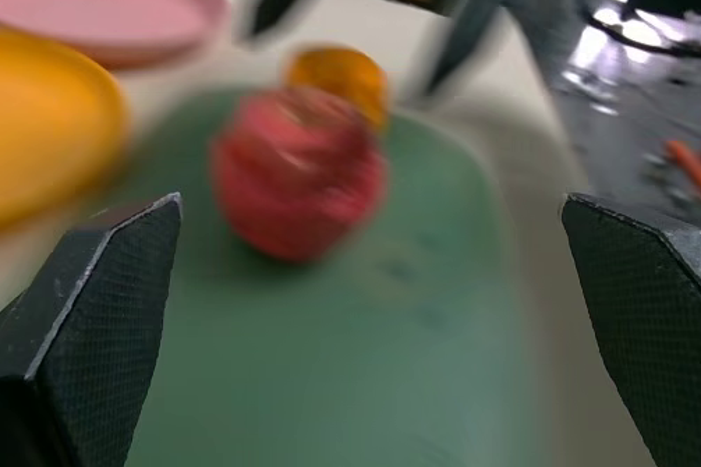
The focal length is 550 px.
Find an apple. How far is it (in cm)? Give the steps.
Location: (296, 170)
Endpoints: (234, 230), (355, 110)
Size in the image = √((355 − 234)² + (230 − 110)²) = 170 px
Real size ≈ 7.4 cm
Depth = focal length × real size ÷ size in the image = 550 × 7.4 ÷ 170 = 23.9 cm
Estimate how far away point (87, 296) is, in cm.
6.5
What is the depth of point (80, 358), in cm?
6.3
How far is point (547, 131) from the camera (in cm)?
42.0
